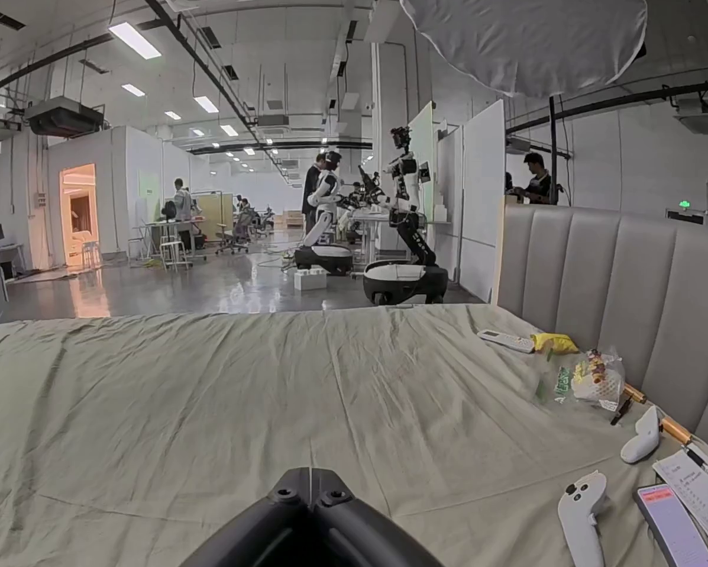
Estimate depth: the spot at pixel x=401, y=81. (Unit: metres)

5.61 m.

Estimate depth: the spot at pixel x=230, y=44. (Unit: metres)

5.79 m.

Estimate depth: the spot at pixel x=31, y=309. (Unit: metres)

2.91 m.

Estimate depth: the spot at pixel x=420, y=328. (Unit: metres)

0.89 m.

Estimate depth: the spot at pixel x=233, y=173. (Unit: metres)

6.97 m.

